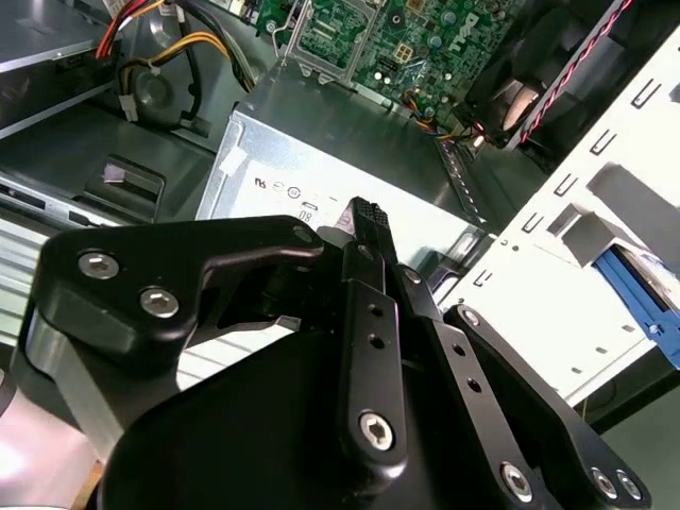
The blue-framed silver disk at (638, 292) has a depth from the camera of 31.7 centimeters.
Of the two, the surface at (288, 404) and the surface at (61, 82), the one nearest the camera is the surface at (288, 404).
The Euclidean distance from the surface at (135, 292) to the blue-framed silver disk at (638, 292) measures 36.1 centimeters.
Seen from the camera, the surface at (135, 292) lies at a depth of 7.1 centimeters.
